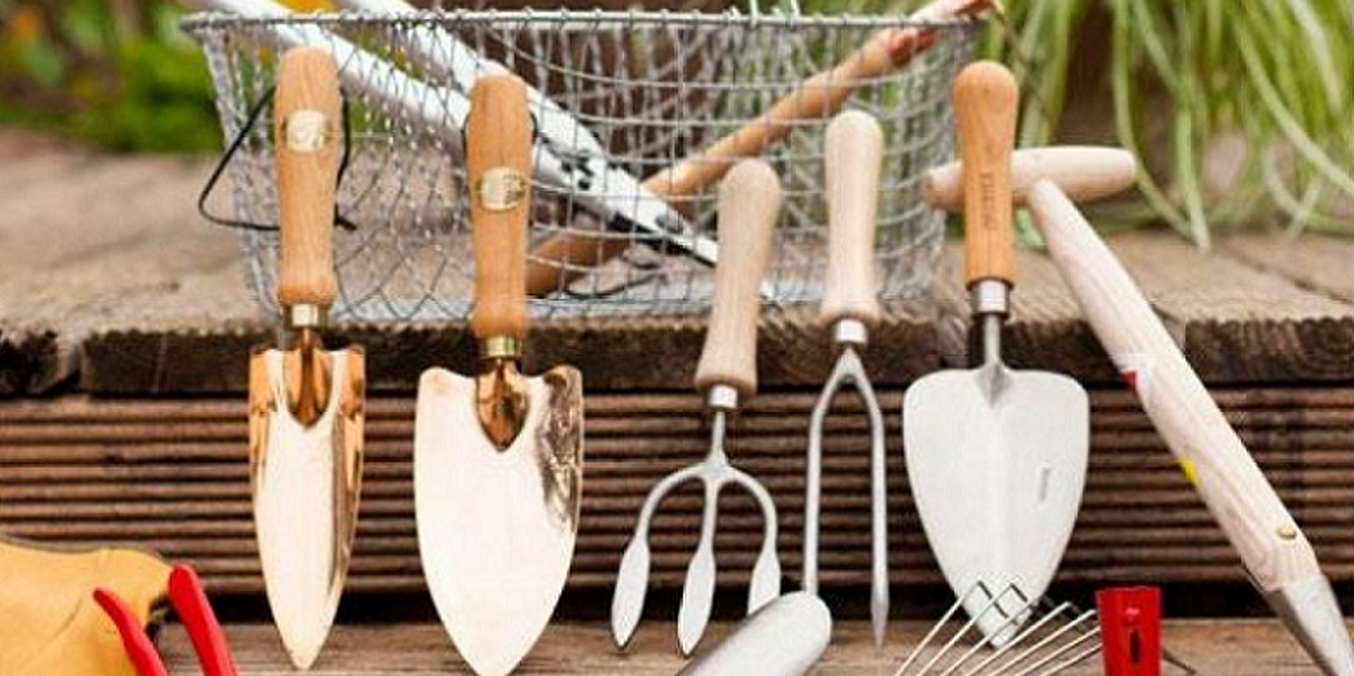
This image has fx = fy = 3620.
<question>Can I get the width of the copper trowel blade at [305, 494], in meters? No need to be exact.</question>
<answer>~0.05 m</answer>
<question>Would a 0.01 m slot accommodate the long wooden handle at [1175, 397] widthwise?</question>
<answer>No</answer>
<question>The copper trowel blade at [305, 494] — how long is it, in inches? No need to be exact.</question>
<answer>~6 in</answer>
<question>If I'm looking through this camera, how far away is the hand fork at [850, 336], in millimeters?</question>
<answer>~1785 mm</answer>
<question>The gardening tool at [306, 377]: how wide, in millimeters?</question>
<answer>~55 mm</answer>
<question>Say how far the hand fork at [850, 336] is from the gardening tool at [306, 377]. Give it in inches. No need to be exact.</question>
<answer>~11 in</answer>
